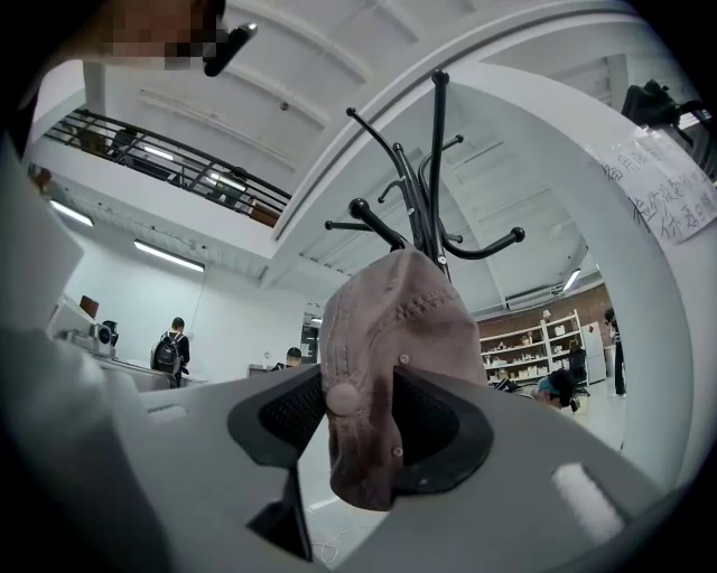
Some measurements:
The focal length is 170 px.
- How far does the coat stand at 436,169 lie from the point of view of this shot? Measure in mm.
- 187mm, roughly.
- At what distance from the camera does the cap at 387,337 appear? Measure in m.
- 0.100m.
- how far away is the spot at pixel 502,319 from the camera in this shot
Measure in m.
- Its depth is about 3.383m.
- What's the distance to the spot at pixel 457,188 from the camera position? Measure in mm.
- It's 1145mm away.
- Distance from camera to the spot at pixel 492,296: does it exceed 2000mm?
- Yep.
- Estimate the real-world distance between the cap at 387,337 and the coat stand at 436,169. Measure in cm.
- Looks like 22.0cm.
